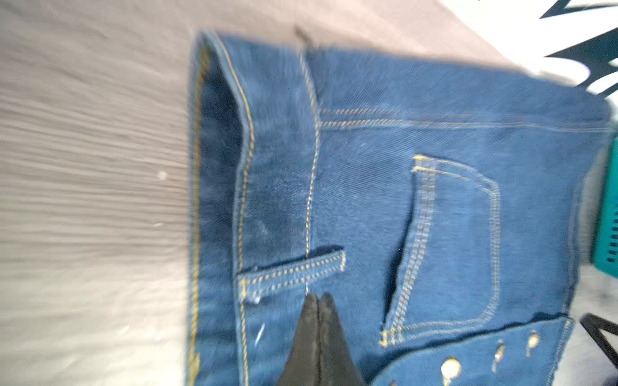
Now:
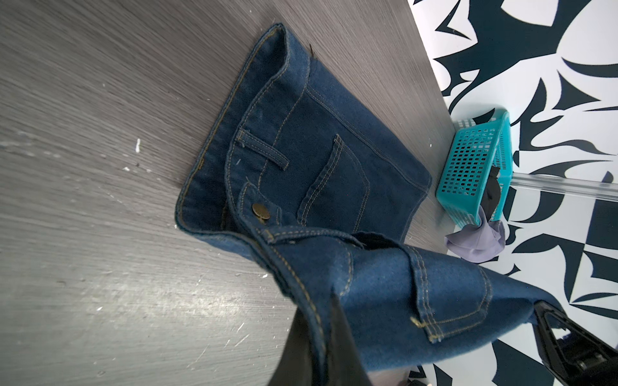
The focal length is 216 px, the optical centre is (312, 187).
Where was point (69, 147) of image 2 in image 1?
out of view
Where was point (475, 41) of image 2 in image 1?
out of view
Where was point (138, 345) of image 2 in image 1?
out of view
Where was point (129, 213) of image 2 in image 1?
out of view
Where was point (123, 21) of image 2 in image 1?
out of view
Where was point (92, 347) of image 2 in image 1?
out of view
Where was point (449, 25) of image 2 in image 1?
[575, 3]
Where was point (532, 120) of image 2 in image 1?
out of view
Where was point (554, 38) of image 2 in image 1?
out of view
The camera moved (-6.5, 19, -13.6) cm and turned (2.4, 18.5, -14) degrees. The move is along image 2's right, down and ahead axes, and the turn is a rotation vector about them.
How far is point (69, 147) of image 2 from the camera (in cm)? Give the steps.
Same point in image 1: out of view, so can't triangulate
Estimated depth ~ 14.0 cm
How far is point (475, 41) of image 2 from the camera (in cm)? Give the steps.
Same point in image 1: out of view, so can't triangulate
Estimated depth ~ 40.6 cm
